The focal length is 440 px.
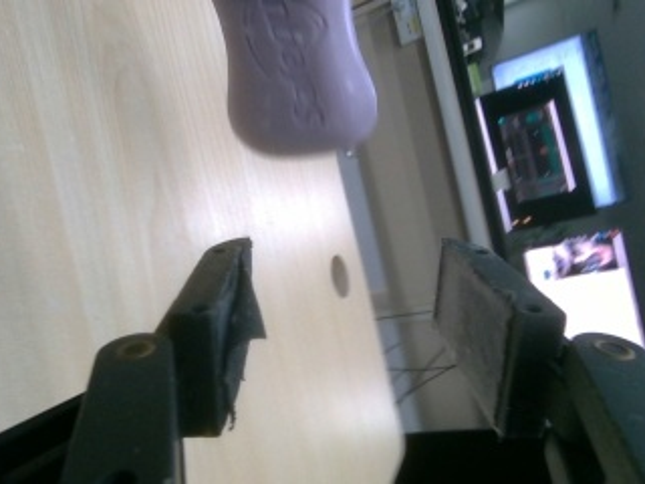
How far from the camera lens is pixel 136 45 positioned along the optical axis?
266 mm

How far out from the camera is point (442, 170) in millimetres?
1836

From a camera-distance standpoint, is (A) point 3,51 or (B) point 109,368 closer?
(B) point 109,368

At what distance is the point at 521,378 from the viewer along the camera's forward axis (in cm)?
7.3

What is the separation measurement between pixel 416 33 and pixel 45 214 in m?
1.971

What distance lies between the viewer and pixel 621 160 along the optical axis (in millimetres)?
3045

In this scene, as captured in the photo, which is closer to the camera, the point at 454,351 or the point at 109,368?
the point at 109,368

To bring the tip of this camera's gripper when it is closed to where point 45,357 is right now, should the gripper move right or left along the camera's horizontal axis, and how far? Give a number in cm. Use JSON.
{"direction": "left", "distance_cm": 12.1}

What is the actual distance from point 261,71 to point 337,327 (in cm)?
38.0

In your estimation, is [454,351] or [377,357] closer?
[454,351]

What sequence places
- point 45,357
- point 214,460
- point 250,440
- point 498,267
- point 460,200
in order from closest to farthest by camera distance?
point 498,267 → point 45,357 → point 214,460 → point 250,440 → point 460,200

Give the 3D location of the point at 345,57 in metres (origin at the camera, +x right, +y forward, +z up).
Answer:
(0.007, 0.126, 0.053)

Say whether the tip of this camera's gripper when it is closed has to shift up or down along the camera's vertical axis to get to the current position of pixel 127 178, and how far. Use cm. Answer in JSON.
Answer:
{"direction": "up", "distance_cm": 4.2}

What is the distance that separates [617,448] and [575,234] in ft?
5.374

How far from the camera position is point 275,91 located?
0.420 ft

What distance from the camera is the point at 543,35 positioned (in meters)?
3.170

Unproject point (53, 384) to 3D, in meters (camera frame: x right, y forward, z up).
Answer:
(-0.115, 0.180, -0.061)

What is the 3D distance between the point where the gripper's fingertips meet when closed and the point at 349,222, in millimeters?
464

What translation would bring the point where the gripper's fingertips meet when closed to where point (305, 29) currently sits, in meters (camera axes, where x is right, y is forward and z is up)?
(-0.009, 0.009, 0.066)

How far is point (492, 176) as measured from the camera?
140.9 cm

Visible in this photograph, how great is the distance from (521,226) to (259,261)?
1.410 metres

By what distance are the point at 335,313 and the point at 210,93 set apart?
259 millimetres

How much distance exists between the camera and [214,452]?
0.860 ft

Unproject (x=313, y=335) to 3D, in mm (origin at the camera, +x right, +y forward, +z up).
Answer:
(-9, 417, -89)

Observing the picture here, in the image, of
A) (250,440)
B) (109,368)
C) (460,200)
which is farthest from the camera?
(460,200)

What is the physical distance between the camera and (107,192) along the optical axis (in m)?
0.225
